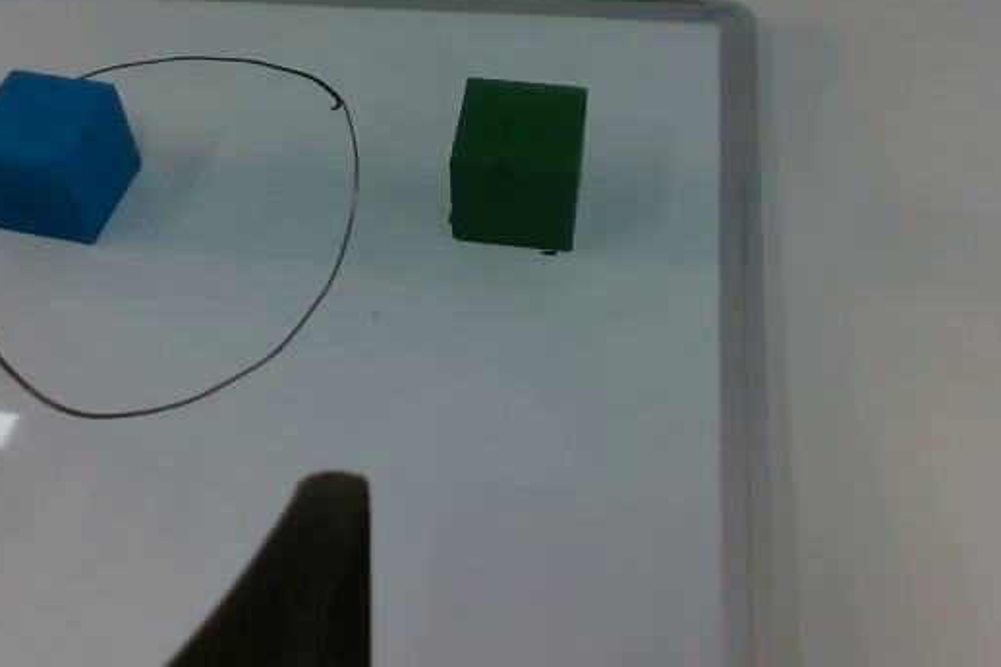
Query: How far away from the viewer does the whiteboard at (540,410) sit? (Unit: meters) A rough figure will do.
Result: approximately 0.43 m
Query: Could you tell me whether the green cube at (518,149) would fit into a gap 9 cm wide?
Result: yes
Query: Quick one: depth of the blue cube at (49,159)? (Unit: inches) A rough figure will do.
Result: approximately 18 in
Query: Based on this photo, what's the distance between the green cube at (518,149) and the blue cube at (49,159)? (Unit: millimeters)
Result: approximately 184 mm
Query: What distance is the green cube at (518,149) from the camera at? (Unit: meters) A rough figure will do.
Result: approximately 0.45 m
